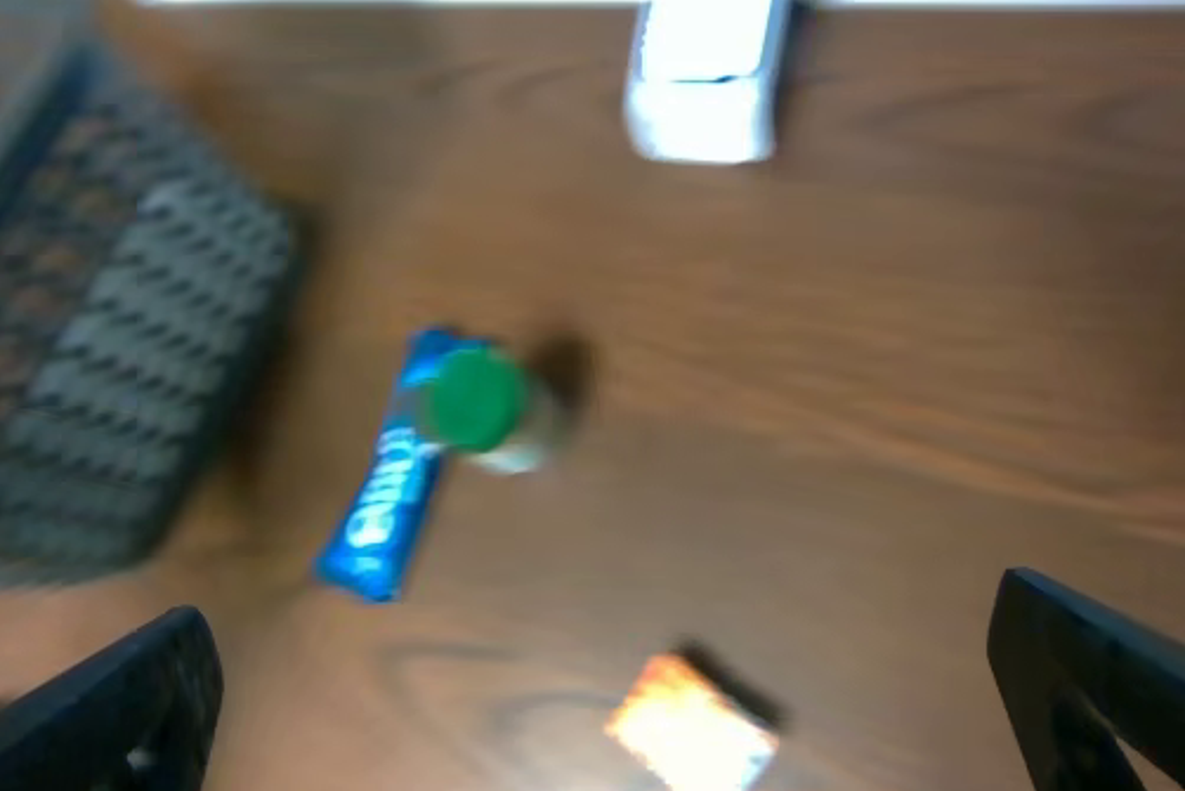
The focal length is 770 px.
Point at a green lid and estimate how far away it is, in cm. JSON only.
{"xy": [478, 390], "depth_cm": 48.4}
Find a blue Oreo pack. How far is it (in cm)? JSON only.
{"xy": [367, 556], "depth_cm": 53.8}
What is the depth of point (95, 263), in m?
0.492
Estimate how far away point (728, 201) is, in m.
0.566
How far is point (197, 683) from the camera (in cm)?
9.0
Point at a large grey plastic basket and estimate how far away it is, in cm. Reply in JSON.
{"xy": [62, 251], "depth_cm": 47.0}
